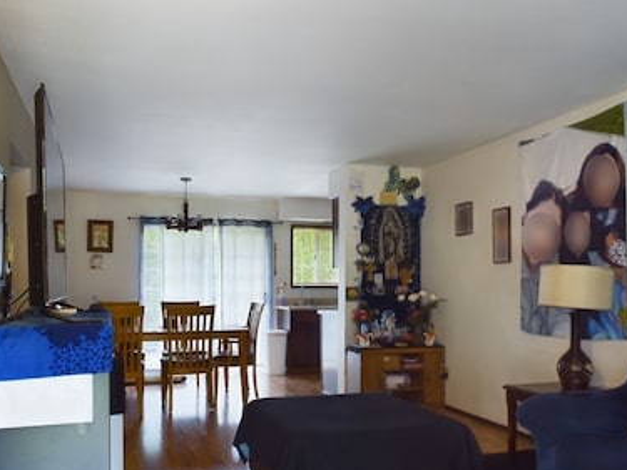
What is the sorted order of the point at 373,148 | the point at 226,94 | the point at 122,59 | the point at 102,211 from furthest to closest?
the point at 102,211 → the point at 373,148 → the point at 226,94 → the point at 122,59

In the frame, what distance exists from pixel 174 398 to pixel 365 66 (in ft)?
13.2

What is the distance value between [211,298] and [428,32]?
5.71 metres

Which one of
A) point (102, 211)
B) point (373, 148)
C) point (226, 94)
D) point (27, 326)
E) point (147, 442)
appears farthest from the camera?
point (102, 211)

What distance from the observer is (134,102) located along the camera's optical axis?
147 inches

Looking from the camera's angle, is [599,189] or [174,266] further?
[174,266]

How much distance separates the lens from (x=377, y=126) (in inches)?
173

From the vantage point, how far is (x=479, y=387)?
16.8ft

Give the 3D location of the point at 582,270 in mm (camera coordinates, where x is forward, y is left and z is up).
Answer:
(3509, -1532, -202)

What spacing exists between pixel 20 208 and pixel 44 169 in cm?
168

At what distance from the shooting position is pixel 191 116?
13.3 ft

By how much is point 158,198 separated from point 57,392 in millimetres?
6381

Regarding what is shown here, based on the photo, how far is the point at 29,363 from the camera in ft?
5.30

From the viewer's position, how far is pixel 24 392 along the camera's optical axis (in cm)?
163

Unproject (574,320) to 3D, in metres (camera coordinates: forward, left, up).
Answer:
(3.64, -1.54, -0.51)

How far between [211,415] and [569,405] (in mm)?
3019

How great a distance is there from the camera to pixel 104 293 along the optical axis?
24.6ft

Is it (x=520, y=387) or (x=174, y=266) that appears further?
(x=174, y=266)

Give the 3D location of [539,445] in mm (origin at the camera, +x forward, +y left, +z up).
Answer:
(3112, -1145, -1074)

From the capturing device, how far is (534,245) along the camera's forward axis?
14.5 feet

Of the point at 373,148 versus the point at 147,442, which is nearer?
the point at 147,442

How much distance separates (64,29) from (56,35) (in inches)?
3.9

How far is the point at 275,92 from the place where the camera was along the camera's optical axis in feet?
11.8
